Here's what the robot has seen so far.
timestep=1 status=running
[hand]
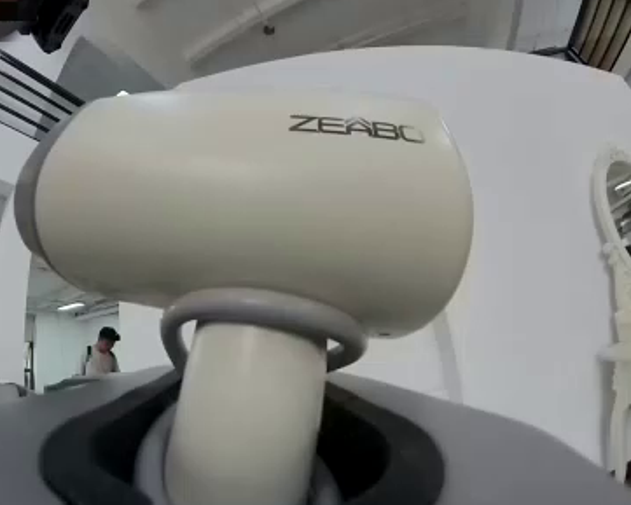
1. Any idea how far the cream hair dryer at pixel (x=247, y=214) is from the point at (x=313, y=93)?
2 inches
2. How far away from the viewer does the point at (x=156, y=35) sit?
118 inches
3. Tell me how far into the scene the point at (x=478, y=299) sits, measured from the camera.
43 inches
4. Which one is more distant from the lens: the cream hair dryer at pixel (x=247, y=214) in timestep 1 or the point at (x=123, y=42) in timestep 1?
The point at (x=123, y=42) in timestep 1
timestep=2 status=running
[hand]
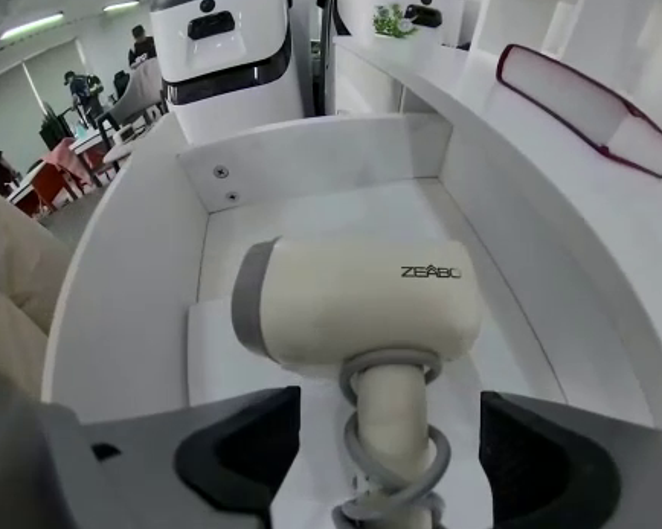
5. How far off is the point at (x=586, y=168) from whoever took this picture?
3 inches
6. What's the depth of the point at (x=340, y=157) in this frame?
10 inches
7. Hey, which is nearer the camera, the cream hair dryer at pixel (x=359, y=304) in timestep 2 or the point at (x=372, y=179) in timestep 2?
The cream hair dryer at pixel (x=359, y=304) in timestep 2
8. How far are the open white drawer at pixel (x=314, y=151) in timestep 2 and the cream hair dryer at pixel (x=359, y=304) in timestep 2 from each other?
8 inches
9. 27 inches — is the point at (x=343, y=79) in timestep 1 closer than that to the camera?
No
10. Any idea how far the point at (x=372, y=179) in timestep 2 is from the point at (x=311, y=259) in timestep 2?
8 inches
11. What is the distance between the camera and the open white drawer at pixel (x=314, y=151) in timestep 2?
9 inches
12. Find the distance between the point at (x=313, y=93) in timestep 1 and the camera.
3 inches
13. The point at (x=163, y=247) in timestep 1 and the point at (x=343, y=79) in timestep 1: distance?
76 inches
